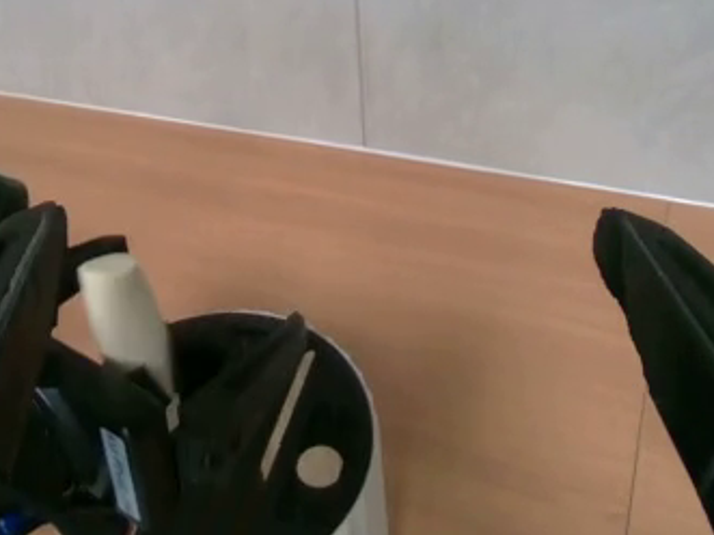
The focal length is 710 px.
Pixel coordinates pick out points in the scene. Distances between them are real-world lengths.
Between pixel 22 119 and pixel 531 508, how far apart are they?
821 mm

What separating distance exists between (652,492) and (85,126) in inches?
30.43

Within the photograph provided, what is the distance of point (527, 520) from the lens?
19.79 inches

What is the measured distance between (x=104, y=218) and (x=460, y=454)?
1.613 ft

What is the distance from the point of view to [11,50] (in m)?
0.900

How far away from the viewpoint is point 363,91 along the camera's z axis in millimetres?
750

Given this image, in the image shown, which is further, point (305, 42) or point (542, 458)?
point (305, 42)

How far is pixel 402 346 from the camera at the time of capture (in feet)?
2.054

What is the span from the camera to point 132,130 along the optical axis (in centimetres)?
88.6

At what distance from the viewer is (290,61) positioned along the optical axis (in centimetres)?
75.4

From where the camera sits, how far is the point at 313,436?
322 mm

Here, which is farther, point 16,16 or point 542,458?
point 16,16

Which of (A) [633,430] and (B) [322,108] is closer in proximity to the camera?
(A) [633,430]

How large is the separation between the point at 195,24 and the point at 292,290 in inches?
12.84

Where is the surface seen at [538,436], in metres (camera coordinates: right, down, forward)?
(0.136, 0.128, 0.553)

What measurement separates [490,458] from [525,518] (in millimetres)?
51

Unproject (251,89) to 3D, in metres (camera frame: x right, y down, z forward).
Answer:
(-0.123, -0.206, 0.798)

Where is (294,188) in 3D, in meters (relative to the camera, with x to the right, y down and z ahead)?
(-0.072, -0.089, 0.792)

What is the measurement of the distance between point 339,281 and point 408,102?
0.672 ft

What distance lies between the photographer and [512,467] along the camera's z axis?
534mm

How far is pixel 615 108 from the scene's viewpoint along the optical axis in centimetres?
66.4
